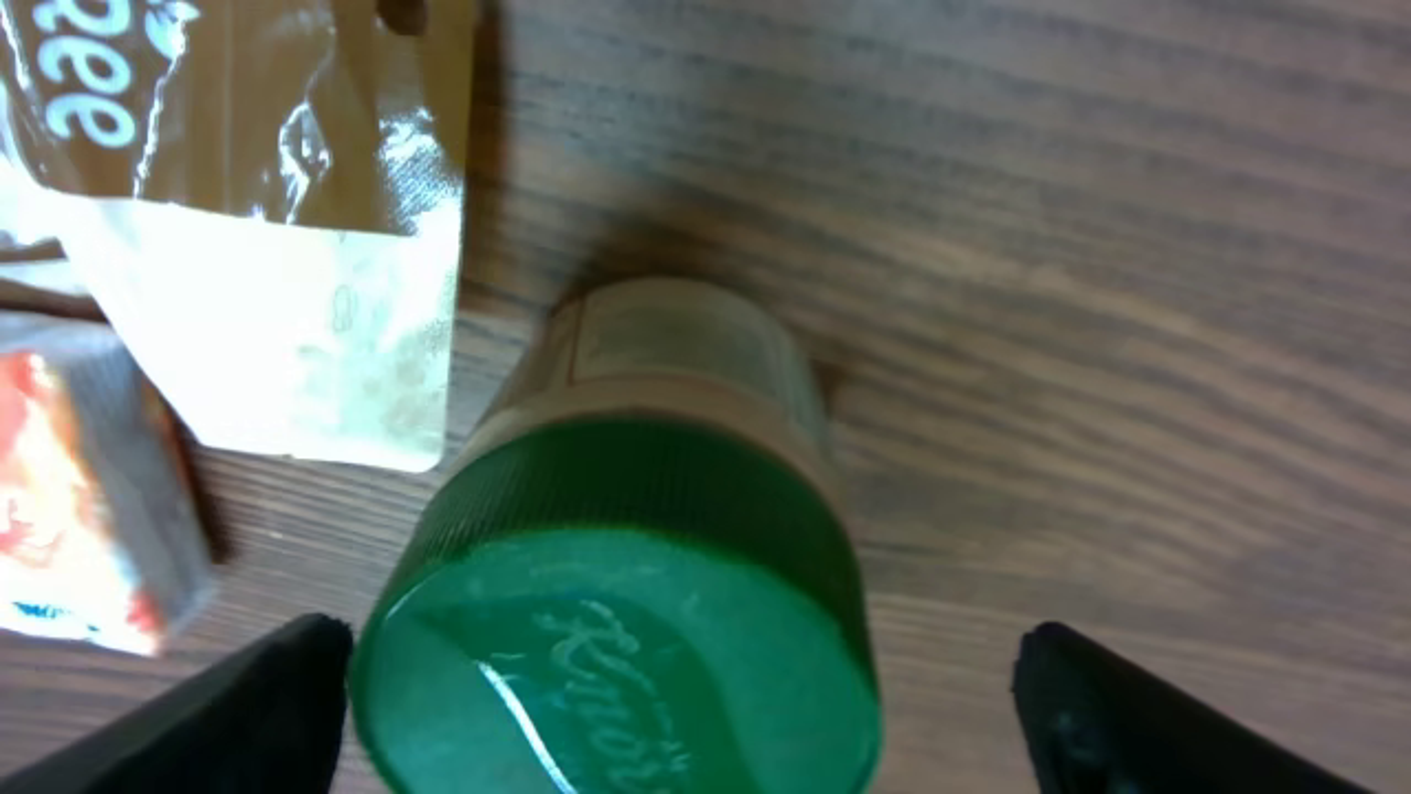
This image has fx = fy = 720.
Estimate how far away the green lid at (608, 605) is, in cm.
8.1
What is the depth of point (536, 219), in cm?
14.4
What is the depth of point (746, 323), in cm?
13.8
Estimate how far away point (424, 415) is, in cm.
13.2
